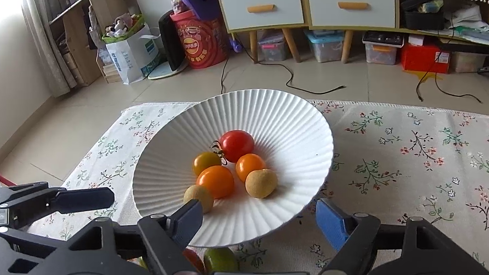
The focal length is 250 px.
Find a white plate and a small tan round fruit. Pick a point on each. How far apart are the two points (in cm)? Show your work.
White plate: at (292, 135), depth: about 26.2 cm
Small tan round fruit: at (262, 183), depth: about 20.9 cm
Offset across the image: about 5.2 cm
Depth offset = 26.2 - 20.9 = 5.3 cm
Total distance = sqrt(offset across the image^2 + depth offset^2) = sqrt(5.2^2 + 5.3^2) = 7.4 cm
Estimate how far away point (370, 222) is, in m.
0.09
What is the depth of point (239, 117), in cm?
30.6
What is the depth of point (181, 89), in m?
1.19
